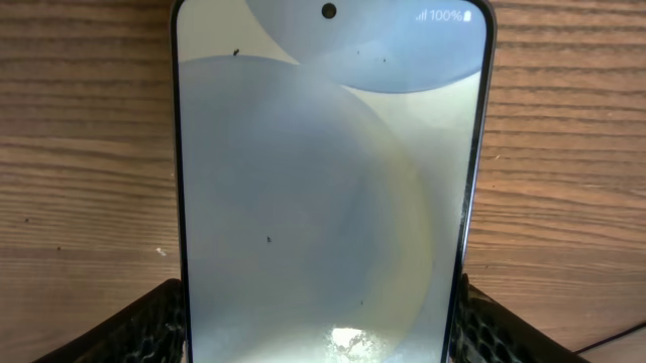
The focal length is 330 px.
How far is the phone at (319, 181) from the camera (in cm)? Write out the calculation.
True size ≈ 7.1 cm
Edge pixels: (177, 181), (473, 181)
Apparent size = 473 - 177 = 296 px
Depth = focal length × true size / apparent size = 330 × 7.1 / 296 = 7.9 cm
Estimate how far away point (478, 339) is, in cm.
7.7
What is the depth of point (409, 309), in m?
0.09
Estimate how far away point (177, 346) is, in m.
0.09
